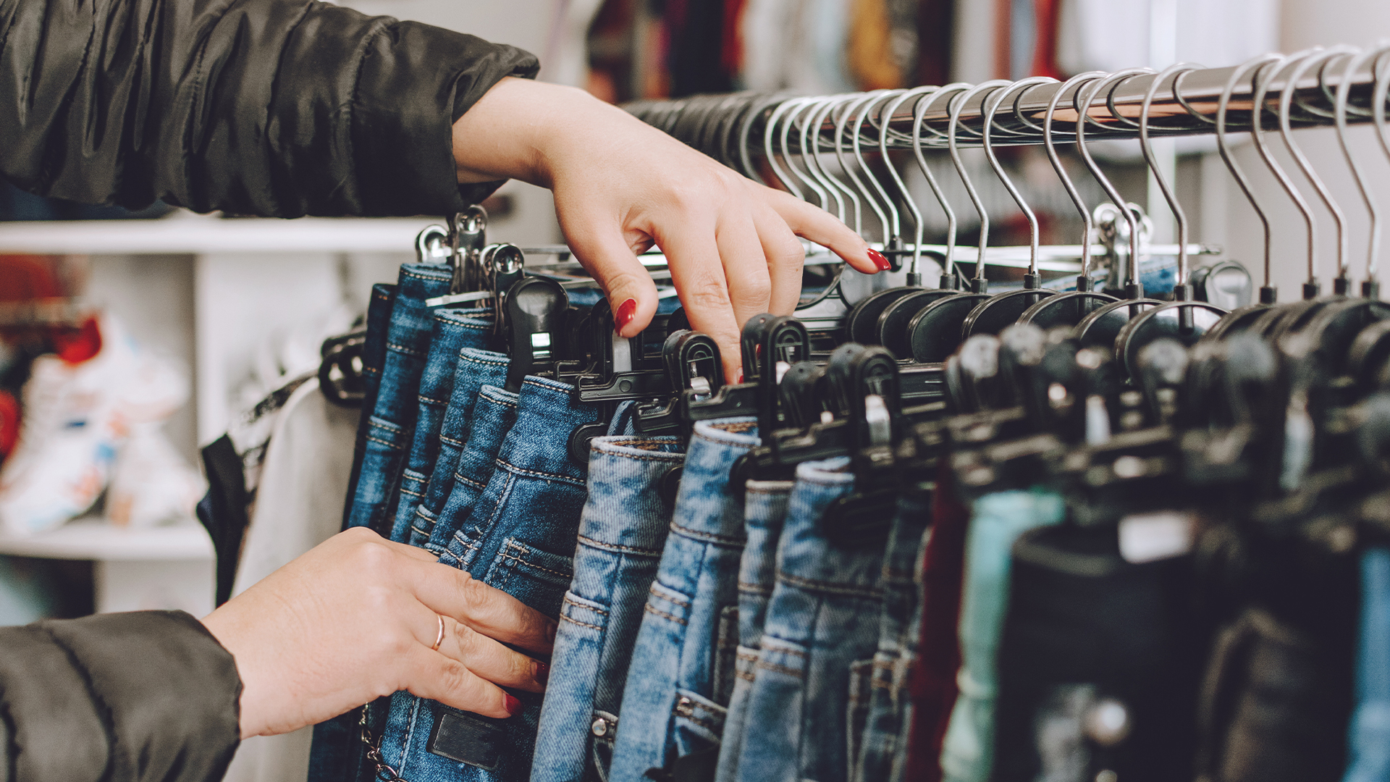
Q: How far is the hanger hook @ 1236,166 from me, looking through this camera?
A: 48.9 centimetres
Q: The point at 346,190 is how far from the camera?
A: 65.5 centimetres
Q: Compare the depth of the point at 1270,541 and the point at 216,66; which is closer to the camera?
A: The point at 1270,541
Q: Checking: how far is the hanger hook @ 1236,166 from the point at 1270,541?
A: 21.9 centimetres
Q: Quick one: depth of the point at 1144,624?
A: 32.4 centimetres
